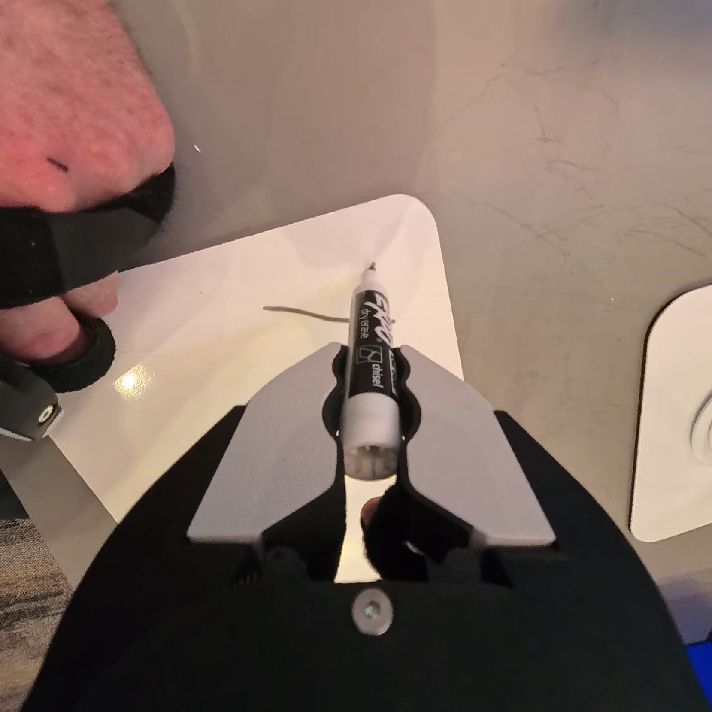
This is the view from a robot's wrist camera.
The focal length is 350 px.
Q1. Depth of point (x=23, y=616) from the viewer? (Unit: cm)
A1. About 117.2 centimetres

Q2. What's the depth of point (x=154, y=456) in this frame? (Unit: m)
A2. About 0.204 metres

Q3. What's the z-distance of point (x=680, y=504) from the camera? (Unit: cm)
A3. About 27.6 centimetres

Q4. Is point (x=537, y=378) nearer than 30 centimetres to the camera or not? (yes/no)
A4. Yes

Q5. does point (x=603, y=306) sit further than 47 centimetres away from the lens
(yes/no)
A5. No

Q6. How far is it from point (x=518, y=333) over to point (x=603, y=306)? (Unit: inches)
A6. About 2.3 inches

